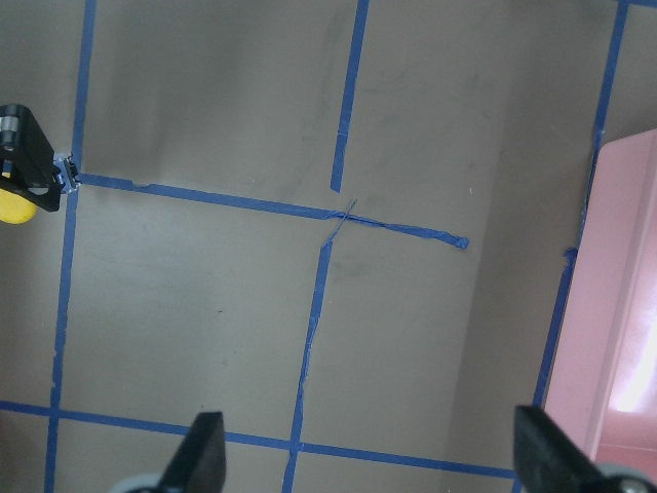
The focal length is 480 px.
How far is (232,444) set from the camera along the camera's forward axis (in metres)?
0.481

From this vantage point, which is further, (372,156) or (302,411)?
(302,411)

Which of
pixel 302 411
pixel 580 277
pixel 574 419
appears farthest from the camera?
pixel 302 411

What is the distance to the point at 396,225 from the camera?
45.5 cm

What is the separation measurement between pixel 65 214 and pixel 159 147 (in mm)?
111

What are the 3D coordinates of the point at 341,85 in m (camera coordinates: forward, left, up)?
(0.438, -0.011, 0.149)

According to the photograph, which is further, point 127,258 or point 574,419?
point 127,258

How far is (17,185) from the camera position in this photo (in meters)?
0.332

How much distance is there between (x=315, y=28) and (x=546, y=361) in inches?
15.33

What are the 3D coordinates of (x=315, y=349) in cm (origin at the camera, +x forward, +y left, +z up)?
(47.0, 1.4, -10.0)

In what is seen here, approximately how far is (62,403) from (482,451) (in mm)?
427

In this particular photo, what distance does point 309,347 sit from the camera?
47.0 cm

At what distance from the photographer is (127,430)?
18.81 inches

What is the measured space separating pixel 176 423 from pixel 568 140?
1.542 feet

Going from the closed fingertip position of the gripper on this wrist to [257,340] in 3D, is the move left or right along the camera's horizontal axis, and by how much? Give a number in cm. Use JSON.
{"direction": "left", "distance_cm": 8.3}

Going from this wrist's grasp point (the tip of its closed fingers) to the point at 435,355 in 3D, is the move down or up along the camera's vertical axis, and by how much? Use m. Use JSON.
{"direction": "down", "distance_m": 0.049}

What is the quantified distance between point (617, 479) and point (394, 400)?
0.387m

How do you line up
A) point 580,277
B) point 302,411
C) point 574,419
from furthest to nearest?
point 302,411 → point 580,277 → point 574,419

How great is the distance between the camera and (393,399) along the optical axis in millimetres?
478

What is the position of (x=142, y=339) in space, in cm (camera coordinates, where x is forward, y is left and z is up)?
(46.6, 18.3, -8.9)

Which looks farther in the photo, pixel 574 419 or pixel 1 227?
pixel 1 227

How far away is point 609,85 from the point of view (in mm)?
441

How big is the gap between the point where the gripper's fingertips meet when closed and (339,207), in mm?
307

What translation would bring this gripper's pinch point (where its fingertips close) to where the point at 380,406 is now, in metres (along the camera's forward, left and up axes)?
(0.318, -0.039, -0.101)

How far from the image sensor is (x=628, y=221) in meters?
0.382

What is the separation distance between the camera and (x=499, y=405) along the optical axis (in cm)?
48.0

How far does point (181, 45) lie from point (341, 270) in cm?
25.3
